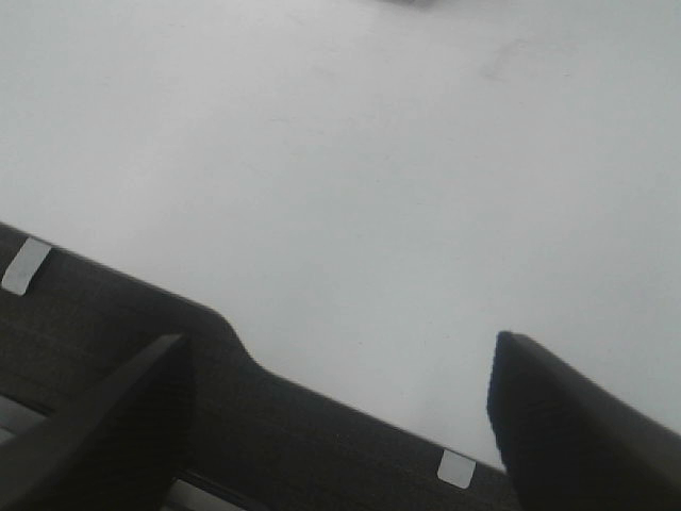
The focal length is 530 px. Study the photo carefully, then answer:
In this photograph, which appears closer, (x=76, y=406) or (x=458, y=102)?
(x=76, y=406)

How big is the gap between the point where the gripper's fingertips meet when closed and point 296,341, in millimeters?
263

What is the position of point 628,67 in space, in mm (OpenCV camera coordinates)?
(245, -142, 457)

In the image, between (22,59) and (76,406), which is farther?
(22,59)

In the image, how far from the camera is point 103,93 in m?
0.46

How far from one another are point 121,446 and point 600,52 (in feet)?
1.62

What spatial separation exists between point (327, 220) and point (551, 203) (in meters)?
0.17

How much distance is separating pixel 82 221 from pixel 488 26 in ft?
1.24

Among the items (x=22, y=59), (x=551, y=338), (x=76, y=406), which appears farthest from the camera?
(x=22, y=59)

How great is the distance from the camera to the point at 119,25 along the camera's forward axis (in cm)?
48.3

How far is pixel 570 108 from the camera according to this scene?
44.4 cm

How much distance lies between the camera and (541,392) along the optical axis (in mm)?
96

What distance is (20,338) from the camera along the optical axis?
0.40 meters

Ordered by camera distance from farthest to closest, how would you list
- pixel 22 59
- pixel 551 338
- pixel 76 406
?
pixel 22 59
pixel 551 338
pixel 76 406

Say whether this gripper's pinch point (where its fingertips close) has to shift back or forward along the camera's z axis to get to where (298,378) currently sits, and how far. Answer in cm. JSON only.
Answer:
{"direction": "forward", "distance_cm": 24.7}

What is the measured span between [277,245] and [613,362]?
252mm

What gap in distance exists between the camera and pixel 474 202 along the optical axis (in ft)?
1.37

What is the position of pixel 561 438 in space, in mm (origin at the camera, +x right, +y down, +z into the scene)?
(37, 34, 90)

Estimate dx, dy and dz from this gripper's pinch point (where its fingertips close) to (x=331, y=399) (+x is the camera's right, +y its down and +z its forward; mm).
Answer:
(-7, 82, 246)

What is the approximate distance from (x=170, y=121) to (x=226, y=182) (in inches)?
2.97

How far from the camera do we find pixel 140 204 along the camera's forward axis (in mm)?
417

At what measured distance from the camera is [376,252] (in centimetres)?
40.2

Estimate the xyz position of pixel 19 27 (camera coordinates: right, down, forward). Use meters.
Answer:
(-0.292, -0.189, 0.488)

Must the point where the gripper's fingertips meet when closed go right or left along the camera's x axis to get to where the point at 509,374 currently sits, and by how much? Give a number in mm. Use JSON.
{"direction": "right", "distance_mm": 34}

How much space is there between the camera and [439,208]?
41.5 cm

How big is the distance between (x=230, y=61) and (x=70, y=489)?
0.44m
